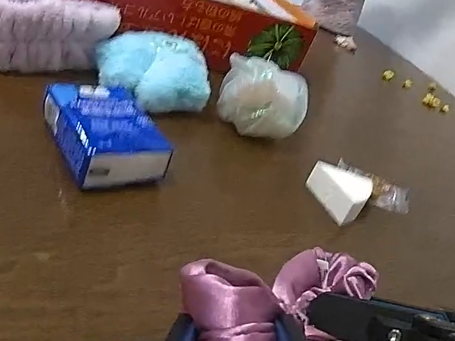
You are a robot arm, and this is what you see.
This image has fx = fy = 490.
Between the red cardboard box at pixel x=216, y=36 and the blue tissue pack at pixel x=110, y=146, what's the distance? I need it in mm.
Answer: 222 mm.
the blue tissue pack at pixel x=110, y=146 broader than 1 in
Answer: Yes.
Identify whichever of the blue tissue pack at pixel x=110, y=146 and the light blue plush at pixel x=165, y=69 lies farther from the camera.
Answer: The light blue plush.
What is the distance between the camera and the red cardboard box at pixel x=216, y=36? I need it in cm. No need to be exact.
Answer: 43 cm.
